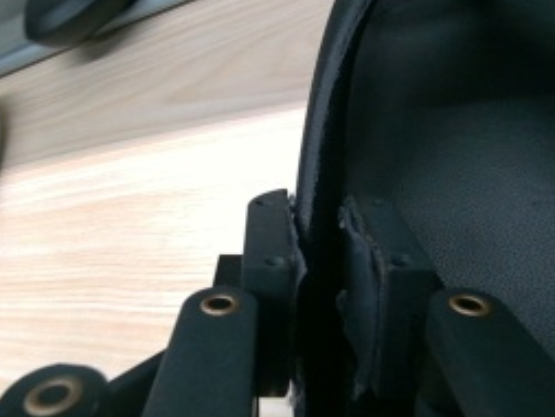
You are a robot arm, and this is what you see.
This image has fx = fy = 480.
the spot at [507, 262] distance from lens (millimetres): 105
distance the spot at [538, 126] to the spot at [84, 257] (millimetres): 177
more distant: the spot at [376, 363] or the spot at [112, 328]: spot at [112, 328]
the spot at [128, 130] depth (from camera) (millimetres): 238
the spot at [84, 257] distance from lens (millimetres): 205
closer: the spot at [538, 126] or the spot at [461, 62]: spot at [538, 126]
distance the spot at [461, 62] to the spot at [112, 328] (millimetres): 154
